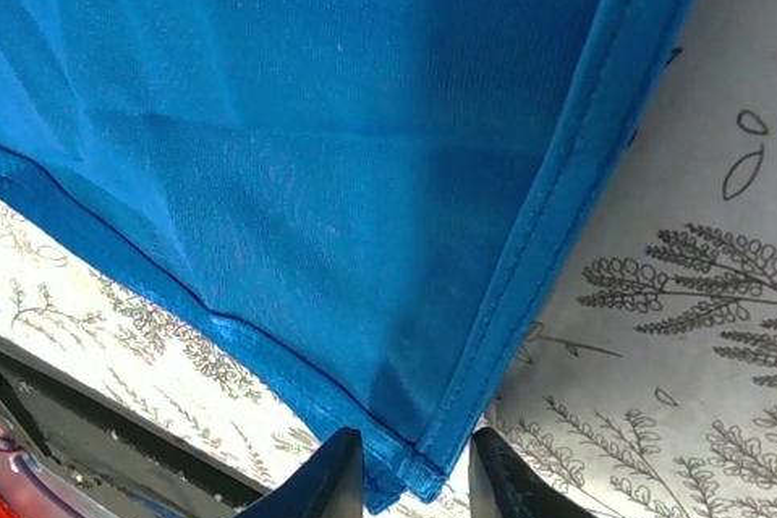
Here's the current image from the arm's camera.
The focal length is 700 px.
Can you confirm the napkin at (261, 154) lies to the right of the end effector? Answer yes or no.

no

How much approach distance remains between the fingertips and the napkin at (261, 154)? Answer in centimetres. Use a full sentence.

The forward distance from the fingertips along the gripper's axis to the napkin at (261, 154) is 3cm.

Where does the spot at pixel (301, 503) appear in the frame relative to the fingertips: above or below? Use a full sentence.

The spot at pixel (301, 503) appears below the fingertips in the frame.

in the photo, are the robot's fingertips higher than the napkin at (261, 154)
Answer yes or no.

No.

